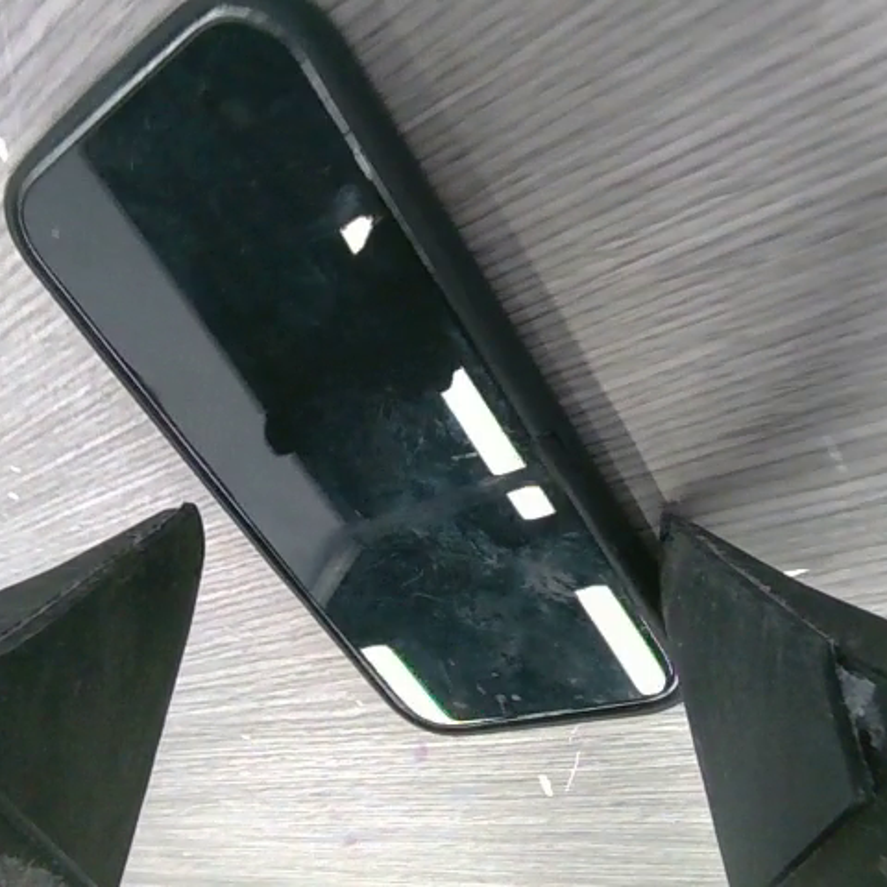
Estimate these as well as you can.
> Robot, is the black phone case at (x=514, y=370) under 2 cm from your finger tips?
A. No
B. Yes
A.
